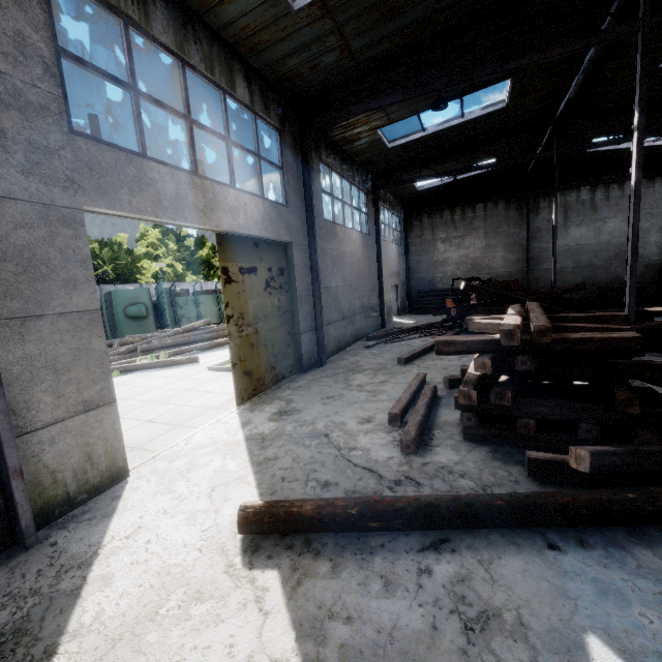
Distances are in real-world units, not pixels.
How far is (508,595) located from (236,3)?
9.63 meters

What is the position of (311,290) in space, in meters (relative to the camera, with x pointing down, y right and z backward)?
(-1.30, -0.61, -10.57)

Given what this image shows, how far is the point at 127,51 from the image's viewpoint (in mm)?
5086

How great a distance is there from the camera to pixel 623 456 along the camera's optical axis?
3555 mm

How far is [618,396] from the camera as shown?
169 inches

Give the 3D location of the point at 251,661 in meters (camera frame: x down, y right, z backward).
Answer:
(2.37, -0.57, -2.37)

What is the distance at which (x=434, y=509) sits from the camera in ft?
11.0

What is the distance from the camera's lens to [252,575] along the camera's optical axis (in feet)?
10.1

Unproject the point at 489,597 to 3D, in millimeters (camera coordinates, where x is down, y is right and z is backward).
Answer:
(2172, 1295, -2699)

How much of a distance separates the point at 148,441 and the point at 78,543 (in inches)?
111

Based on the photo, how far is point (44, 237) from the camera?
13.2 ft

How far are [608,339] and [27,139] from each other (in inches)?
307

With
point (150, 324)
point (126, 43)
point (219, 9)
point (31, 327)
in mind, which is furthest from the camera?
point (150, 324)

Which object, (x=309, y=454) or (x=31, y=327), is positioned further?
(x=309, y=454)

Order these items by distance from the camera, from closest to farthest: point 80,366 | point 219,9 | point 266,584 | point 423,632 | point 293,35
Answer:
point 423,632, point 266,584, point 80,366, point 219,9, point 293,35

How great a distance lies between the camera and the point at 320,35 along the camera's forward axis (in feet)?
24.2

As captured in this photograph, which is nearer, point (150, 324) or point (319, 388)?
point (319, 388)

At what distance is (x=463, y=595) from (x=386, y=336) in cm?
1248

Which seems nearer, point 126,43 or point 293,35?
point 126,43

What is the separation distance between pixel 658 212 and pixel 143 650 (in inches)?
1093

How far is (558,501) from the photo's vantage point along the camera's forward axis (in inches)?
130

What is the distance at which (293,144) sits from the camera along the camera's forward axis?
31.5 ft

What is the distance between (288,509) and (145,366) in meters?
11.2
